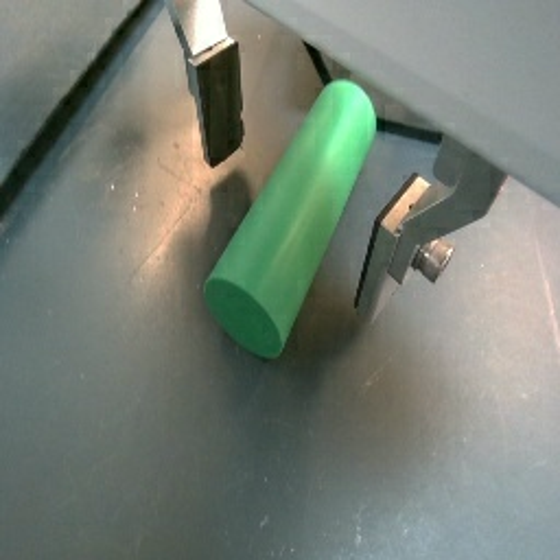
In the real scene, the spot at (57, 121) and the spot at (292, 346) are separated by 6.2 inches, point to point.
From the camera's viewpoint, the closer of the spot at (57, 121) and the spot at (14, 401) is the spot at (14, 401).
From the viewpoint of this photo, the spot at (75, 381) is 4.9 inches away.
